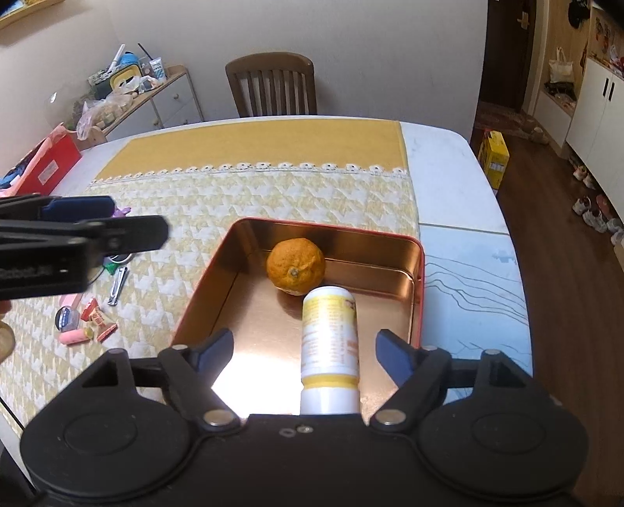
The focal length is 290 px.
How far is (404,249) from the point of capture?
253 millimetres

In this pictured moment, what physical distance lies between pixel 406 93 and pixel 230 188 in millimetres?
1002

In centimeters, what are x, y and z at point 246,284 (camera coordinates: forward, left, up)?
(30.4, 6.4, -1.9)

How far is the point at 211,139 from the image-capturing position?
53.1 cm

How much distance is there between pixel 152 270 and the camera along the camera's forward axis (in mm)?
342

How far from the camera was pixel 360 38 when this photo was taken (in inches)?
33.57

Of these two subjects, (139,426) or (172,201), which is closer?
(139,426)

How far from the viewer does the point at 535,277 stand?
3.456 feet

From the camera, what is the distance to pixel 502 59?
1.657m

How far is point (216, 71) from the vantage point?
105.0 centimetres

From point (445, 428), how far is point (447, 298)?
252 millimetres

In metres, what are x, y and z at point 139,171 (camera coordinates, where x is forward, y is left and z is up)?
(0.511, 0.348, 0.199)

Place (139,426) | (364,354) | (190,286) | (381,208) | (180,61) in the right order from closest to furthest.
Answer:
(139,426), (364,354), (190,286), (381,208), (180,61)

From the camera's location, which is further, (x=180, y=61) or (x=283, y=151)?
(x=180, y=61)

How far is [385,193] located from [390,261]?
0.137 metres

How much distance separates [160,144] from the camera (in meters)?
0.569

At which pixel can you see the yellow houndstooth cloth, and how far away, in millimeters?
[273, 195], 394 millimeters

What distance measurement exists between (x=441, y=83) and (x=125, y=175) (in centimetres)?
117.6
